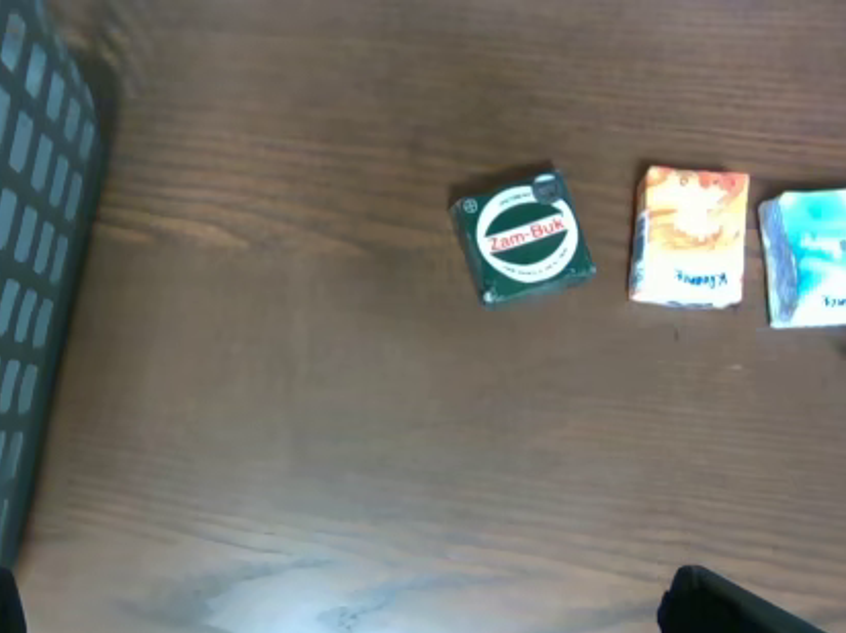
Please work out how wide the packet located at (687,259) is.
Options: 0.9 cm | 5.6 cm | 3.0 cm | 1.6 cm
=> 5.6 cm
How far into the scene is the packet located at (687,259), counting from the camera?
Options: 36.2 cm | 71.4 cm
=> 36.2 cm
